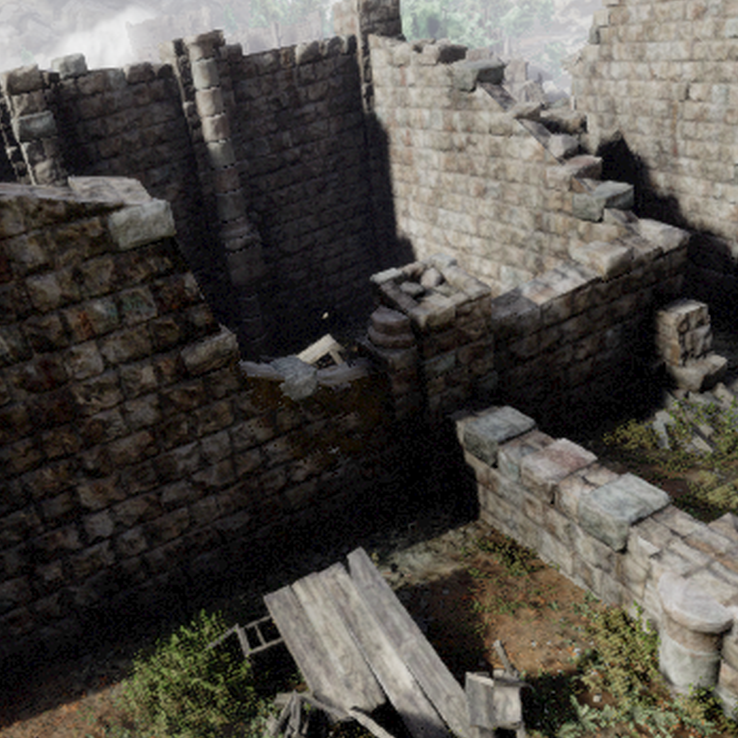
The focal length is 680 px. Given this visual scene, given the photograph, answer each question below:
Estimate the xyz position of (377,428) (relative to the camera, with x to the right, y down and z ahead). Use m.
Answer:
(0.08, 0.96, 10.98)

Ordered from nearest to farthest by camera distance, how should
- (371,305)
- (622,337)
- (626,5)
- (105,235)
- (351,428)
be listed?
(105,235) < (351,428) < (622,337) < (626,5) < (371,305)

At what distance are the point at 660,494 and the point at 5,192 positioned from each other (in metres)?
8.43

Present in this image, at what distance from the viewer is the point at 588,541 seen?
9028 mm

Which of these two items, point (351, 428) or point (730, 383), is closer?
point (351, 428)

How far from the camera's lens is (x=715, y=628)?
7035 mm

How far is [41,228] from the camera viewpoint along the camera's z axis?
741 cm

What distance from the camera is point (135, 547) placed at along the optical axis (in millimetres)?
9382

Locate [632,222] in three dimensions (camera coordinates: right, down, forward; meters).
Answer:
(4.88, -2.76, 13.62)

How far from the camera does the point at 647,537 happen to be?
26.8 feet

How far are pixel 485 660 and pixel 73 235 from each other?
7.15 metres

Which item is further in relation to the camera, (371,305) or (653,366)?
(371,305)

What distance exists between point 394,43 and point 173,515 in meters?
13.4

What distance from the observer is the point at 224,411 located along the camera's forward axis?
9424mm

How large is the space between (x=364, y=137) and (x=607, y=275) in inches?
376

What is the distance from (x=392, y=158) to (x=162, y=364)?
12.2 meters

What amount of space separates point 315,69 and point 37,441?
1351 cm

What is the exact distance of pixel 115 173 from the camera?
641 inches

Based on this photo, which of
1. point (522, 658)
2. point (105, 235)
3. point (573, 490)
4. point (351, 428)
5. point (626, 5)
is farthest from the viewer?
point (626, 5)

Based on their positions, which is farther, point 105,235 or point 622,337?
point 622,337

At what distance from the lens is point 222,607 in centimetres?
993

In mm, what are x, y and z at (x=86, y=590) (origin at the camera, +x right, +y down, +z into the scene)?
(-4044, 3148, 9191)

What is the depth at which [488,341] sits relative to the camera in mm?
11076
